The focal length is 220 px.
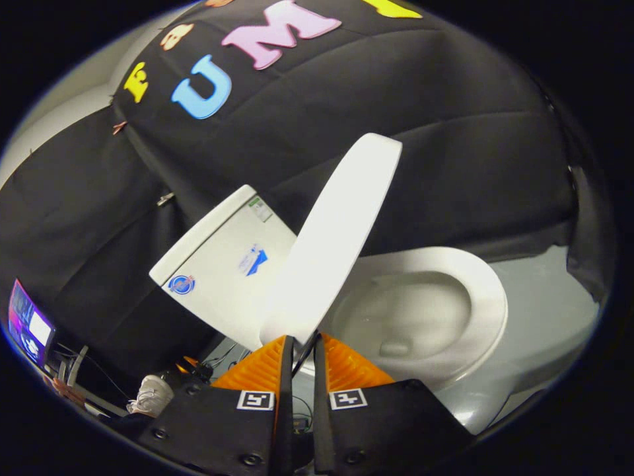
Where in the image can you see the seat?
(485,297)

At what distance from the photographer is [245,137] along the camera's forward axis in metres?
0.72

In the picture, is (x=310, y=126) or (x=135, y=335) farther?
(x=135, y=335)

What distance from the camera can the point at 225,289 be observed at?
41.3 cm

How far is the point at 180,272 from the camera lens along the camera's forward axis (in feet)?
1.15

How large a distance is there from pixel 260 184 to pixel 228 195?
24.2cm

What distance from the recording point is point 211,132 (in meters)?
0.76

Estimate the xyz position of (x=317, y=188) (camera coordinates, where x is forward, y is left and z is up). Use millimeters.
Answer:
(768, -5, 208)

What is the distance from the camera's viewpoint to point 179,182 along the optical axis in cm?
104.8

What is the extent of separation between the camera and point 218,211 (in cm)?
44.1

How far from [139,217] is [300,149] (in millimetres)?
973

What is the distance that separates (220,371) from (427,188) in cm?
143.0

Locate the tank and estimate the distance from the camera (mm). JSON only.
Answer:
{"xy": [224, 265], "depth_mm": 424}

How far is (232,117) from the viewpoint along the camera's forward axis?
671 mm

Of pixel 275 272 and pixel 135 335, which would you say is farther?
pixel 135 335

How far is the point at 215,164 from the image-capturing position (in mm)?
884

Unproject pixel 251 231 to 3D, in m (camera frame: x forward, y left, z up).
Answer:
(0.496, 0.155, 0.018)

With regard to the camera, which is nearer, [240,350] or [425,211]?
[425,211]

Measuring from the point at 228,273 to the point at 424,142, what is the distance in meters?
0.64
